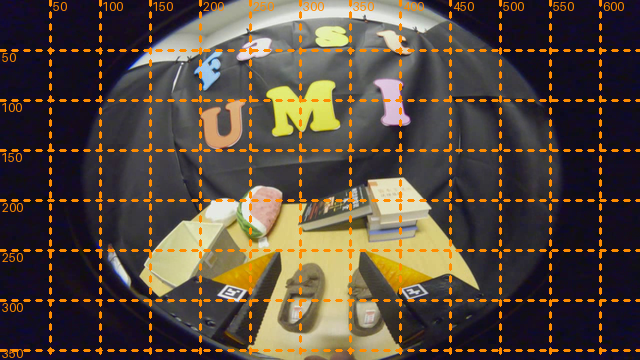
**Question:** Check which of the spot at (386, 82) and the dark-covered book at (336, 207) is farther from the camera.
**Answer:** Probably the spot at (386, 82).

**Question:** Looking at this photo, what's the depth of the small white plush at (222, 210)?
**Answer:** The depth is 57.5 cm.

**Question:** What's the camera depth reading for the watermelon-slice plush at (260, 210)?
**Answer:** Maybe 53.9 cm.

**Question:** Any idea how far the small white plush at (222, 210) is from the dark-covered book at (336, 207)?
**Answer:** The distance is about 47.7 cm.

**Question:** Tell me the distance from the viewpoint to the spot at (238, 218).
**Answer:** 50.0 cm, roughly.

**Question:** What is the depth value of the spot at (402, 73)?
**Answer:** The spot at (402, 73) sits about 60.4 cm away.

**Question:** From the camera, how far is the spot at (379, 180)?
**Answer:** Looks like 62.8 cm.

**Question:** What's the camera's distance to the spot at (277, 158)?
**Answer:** Maybe 81.8 cm.

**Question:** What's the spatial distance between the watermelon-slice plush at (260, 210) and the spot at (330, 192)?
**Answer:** Best guess: 43.0 cm.

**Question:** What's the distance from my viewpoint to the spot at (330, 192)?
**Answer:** Its depth is about 87.3 cm.

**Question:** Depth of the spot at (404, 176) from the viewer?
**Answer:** I'd say 82.2 cm.

